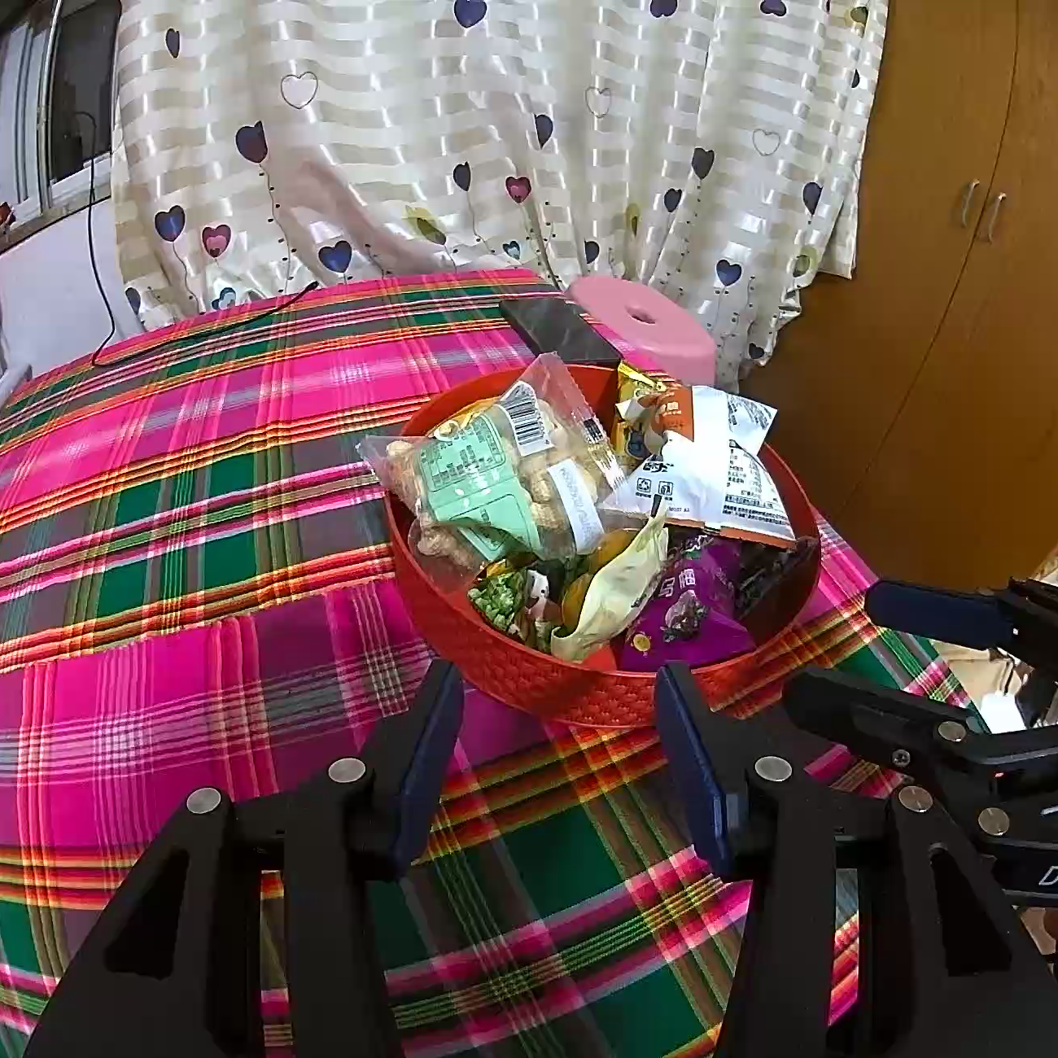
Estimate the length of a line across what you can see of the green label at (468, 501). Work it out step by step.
Physical span ≈ 3.3 cm
Edge pixels: (433, 518), (516, 479)
Span in the image = √((516 − 433)² + (518 − 479)²) = 92 px
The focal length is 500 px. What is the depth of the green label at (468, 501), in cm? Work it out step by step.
Depth = focal length × physical span ÷ span in the image = 500 × 3.3 ÷ 92 = 17.9 cm
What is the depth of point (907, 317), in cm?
67.0
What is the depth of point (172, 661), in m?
0.188
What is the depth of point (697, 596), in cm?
18.7
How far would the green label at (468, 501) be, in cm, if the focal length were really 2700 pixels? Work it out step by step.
Depth = focal length × physical span ÷ span in the image = 2700 × 3.3 ÷ 92 = 96.8 cm
